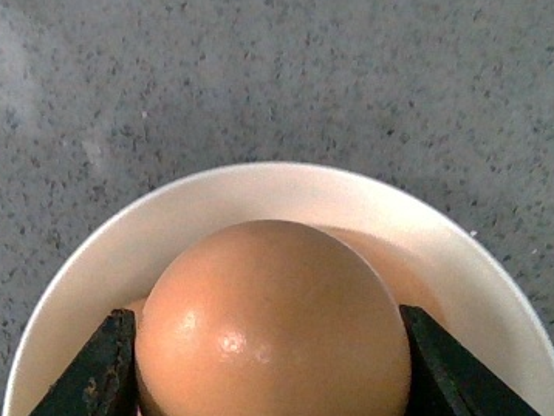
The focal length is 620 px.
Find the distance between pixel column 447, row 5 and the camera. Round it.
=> 25 centimetres
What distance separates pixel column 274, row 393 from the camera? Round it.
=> 8 centimetres
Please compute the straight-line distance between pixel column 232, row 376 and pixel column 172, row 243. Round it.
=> 8 centimetres
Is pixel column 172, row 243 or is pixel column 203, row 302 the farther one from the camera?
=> pixel column 172, row 243
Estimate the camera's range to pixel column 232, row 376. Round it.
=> 8 centimetres
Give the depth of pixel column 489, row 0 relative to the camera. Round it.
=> 25 centimetres
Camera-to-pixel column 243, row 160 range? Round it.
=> 21 centimetres
